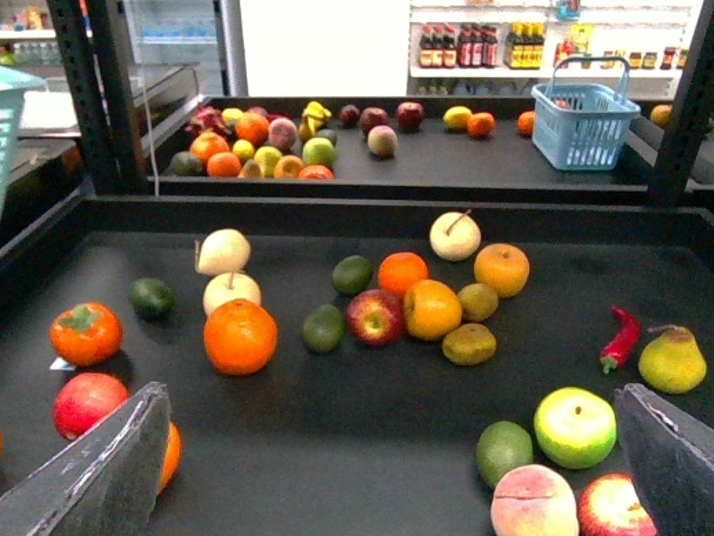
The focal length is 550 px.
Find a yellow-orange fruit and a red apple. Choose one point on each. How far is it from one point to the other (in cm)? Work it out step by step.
Yellow-orange fruit: at (433, 307), depth ≈ 75.6 cm
Red apple: at (374, 317), depth ≈ 74.2 cm
Offset across the image ≈ 8.3 cm
Depth offset = 75.6 - 74.2 = 1.4 cm
Straight-line distance = √(offset across the image² + depth offset²) = √(8.3² + 1.4²) = 8.4 cm
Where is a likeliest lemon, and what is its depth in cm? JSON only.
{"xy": [456, 119], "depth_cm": 166.7}
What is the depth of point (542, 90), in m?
1.500
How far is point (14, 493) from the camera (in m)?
0.070
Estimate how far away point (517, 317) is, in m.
0.832
